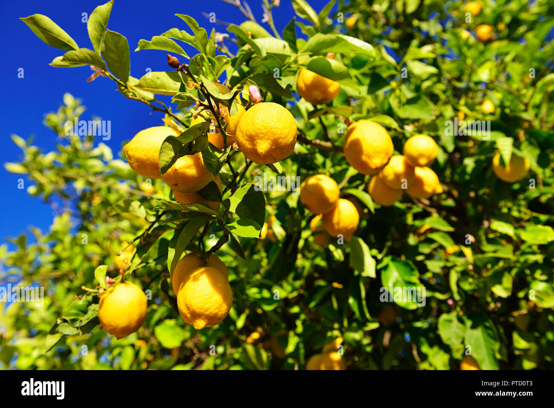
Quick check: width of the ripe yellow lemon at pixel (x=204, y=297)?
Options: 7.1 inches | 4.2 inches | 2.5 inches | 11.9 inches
2.5 inches
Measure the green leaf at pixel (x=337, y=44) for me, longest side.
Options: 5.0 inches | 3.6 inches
3.6 inches
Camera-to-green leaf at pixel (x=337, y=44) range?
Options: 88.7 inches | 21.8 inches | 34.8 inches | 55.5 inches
21.8 inches
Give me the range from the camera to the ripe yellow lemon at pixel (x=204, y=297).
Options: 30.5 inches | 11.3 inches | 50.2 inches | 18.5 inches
18.5 inches
